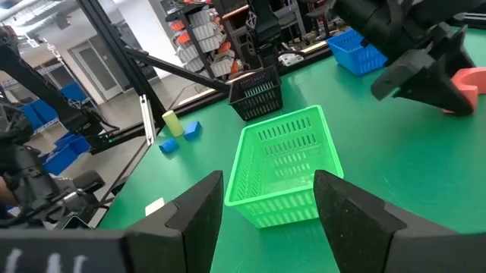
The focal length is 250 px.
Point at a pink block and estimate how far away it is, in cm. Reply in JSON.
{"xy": [469, 76], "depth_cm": 28.6}
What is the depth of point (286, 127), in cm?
33.3
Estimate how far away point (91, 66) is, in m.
3.571
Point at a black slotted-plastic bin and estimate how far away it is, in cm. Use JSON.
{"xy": [252, 86], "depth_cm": 58.9}
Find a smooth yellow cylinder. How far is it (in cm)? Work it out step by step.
Position in the image: (169, 117)
Opposite edges: (167, 112), (180, 135)
Span in pixels = sqrt((180 - 167)**2 + (135 - 112)**2) = 26 px
Real span ~ 6.2 cm
Depth = focal length * real span / span in pixels = 250 * 6.2 / 26 = 59.6 cm
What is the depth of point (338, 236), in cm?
8.3
